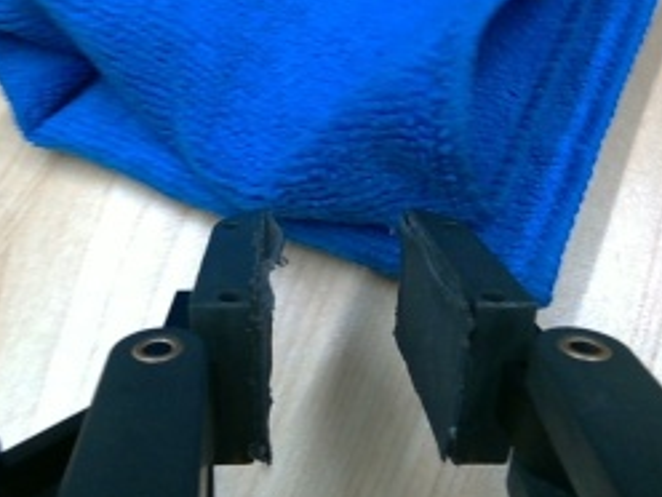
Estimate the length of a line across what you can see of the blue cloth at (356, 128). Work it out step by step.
Real size ≈ 14.4 cm
Opposite edges: (22, 128), (604, 128)
Size in the image = 604 - 22 = 582 px
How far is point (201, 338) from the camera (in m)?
0.08
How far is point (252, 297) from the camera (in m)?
0.08
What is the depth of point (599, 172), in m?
0.13
